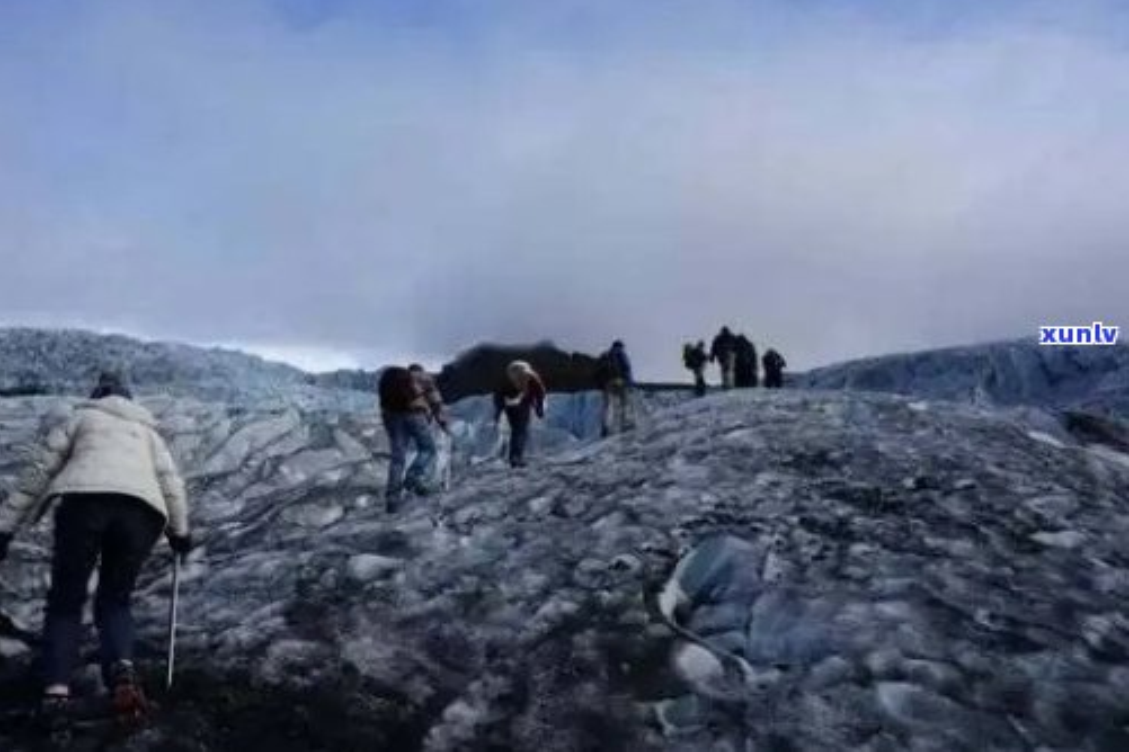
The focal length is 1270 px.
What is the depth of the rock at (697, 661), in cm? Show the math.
Endpoints: (672, 665), (722, 665)
Real size ≈ 29.8 cm
Apparent size = 722 - 672 = 50 px
Depth = focal length × real size / apparent size = 1270 × 29.8 / 50 = 756.9 cm
